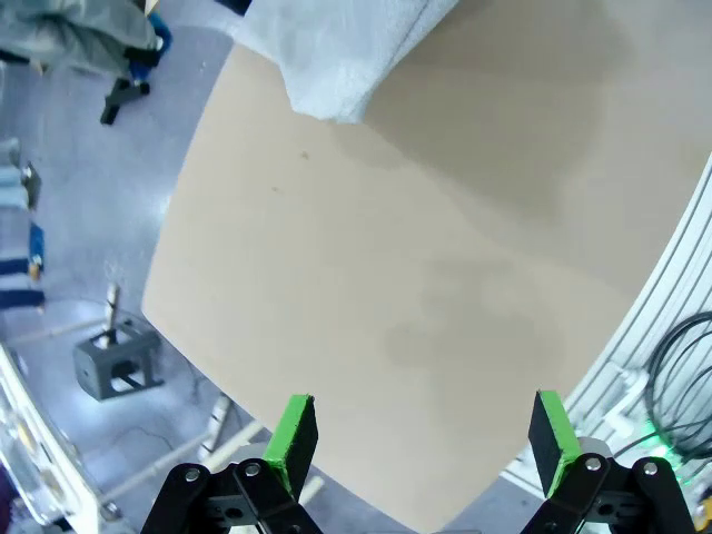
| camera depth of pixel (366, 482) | 51.1 cm |
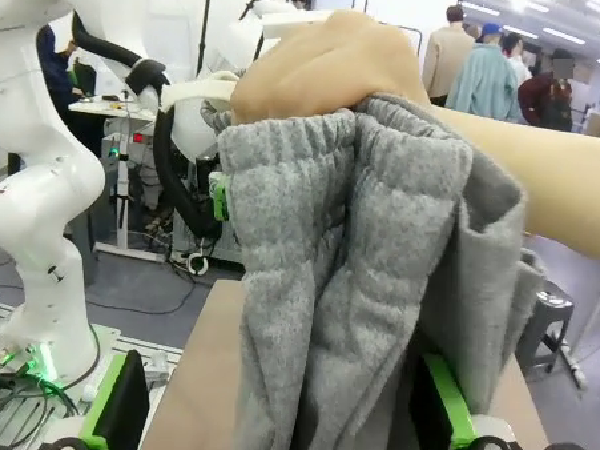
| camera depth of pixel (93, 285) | 230.2 cm |
